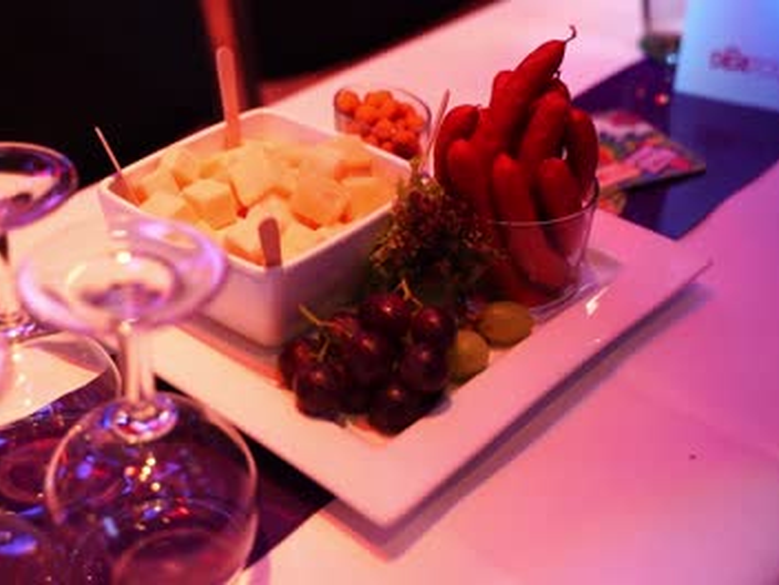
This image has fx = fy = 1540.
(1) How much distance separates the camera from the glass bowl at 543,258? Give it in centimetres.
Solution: 71.7 centimetres
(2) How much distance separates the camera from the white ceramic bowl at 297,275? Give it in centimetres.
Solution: 68.1 centimetres
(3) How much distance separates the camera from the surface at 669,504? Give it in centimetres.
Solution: 64.4 centimetres
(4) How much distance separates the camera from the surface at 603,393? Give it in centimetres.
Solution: 70.1 centimetres
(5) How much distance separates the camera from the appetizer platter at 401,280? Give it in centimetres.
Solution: 69.4 centimetres
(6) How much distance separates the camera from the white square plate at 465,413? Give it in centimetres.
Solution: 66.1 centimetres
